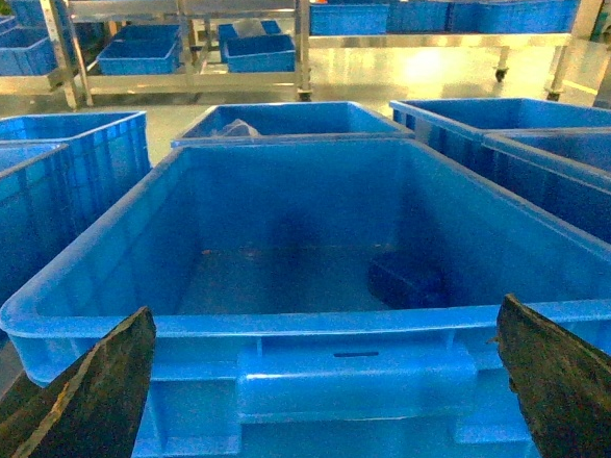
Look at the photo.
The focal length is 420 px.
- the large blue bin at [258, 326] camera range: 17.2 cm
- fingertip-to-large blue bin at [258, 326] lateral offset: left 2.0 cm
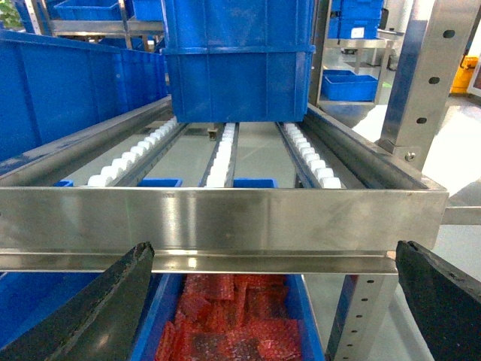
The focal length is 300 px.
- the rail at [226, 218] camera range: 29.1 cm
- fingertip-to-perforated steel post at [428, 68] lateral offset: right 19.4 cm
